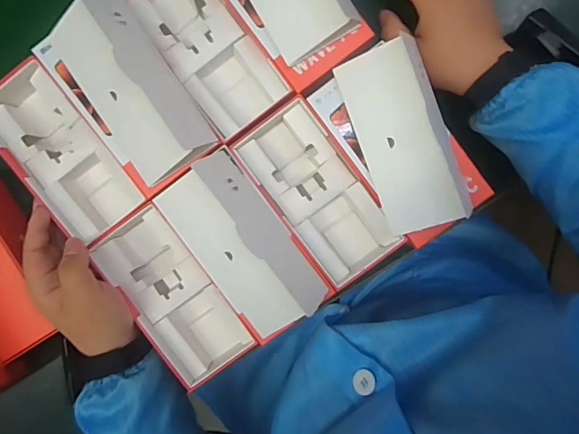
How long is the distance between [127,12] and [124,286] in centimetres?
26.2

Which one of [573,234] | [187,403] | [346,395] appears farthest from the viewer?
[187,403]

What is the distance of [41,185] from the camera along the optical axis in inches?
16.45

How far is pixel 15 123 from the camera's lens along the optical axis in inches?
16.45

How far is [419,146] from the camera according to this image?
1.175 feet

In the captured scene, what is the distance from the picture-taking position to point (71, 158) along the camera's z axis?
16.33 inches

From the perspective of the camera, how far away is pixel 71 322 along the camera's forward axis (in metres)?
0.373

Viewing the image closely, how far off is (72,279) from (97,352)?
0.077 metres

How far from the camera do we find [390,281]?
0.477m

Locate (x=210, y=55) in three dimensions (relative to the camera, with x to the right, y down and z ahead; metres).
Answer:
(-0.077, -0.159, 0.403)

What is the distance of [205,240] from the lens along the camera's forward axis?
389mm

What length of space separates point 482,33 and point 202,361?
433 millimetres

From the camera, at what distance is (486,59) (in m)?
0.384

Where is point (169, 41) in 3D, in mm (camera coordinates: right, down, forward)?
(-118, -172, 402)

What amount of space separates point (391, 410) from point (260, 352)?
11.69 inches

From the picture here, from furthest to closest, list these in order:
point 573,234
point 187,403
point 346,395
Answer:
1. point 187,403
2. point 573,234
3. point 346,395

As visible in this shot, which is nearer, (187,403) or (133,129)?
(133,129)

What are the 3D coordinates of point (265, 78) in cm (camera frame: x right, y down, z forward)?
(-2.4, -14.0, 41.4)

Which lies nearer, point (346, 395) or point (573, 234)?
point (346, 395)

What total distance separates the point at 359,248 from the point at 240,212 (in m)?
0.150

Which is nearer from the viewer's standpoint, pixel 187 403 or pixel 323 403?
pixel 323 403

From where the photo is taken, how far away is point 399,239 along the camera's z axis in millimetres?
403

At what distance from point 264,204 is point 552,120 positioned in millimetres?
266
